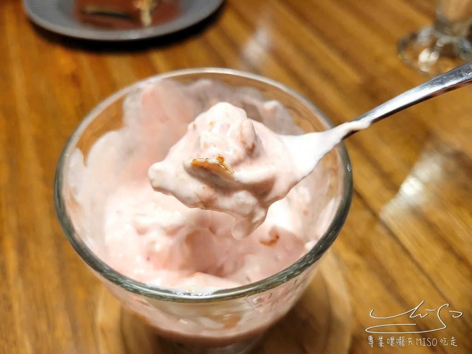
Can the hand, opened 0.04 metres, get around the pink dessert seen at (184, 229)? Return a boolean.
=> False
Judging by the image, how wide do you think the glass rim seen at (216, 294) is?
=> Approximately 0.077 metres.
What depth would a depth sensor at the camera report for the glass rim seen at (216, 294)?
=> Approximately 0.154 metres.
